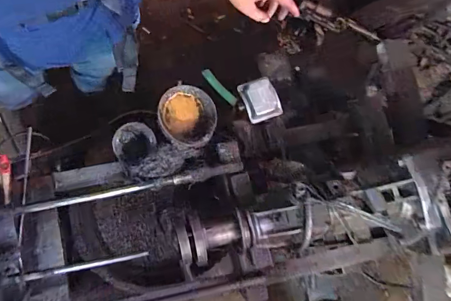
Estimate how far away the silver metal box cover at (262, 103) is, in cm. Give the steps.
Opposite edges: (252, 80), (268, 120)
Real size: about 9.2 cm
Apparent size = sqrt((268 - 252)^2 + (120 - 80)^2) = 43 px
Focal length: about 360 px
Depth = focal length * real size / apparent size = 360 * 9.2 / 43 = 77.0 cm
